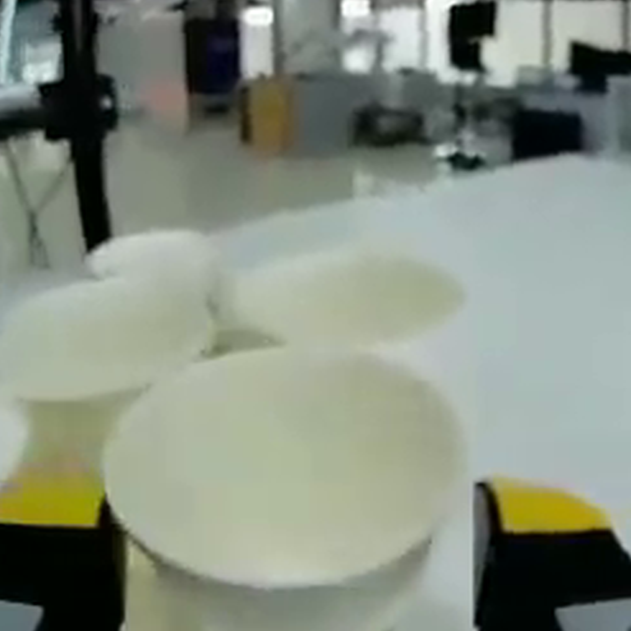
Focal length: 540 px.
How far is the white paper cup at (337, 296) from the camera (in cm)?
17.6
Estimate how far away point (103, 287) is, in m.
0.181
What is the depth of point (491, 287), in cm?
36.7
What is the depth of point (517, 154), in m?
4.078
